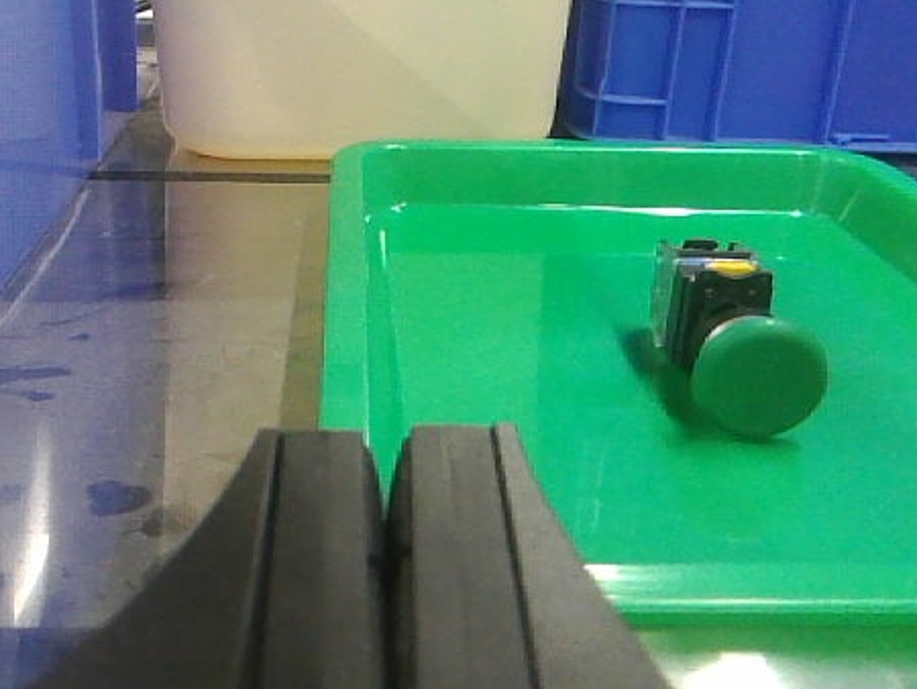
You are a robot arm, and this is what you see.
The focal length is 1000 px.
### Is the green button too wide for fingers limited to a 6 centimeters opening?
nope

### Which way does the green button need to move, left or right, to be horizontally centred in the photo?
left

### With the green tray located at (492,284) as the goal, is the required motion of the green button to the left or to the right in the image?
left

